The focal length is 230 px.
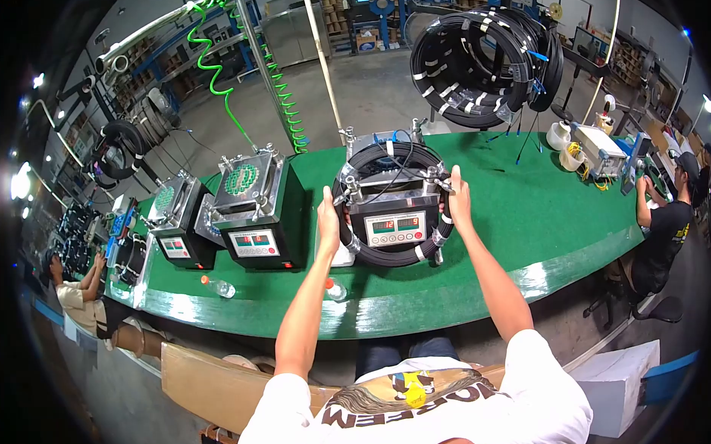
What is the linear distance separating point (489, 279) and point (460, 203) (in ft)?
0.583

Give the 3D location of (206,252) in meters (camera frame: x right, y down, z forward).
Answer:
(-0.562, 0.122, 0.743)

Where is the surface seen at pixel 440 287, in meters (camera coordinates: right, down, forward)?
(0.244, 0.195, 0.629)

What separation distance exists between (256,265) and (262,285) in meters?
0.071

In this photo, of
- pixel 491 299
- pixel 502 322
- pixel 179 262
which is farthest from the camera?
pixel 179 262

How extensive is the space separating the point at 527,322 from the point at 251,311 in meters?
0.767

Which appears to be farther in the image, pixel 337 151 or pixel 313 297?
pixel 337 151

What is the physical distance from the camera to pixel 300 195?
0.811m

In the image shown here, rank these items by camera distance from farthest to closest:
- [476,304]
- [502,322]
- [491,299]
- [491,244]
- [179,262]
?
[179,262]
[491,244]
[476,304]
[491,299]
[502,322]

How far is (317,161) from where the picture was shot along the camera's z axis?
3.081 feet

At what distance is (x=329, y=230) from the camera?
1.670 ft

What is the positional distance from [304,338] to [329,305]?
0.845 ft

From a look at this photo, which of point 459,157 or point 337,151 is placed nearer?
point 459,157

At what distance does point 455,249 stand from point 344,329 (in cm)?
40.5

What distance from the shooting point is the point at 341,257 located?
67.7 centimetres

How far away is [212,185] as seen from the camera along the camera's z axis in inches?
38.69

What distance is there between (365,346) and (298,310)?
40.9 cm

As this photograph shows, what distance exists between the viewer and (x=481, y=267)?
0.413 m

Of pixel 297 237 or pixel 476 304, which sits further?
pixel 297 237

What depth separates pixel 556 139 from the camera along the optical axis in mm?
750

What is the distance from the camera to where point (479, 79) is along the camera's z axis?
1.987 feet

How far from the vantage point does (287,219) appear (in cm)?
74.5

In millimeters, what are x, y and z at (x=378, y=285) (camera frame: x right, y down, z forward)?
(67, 186, 661)
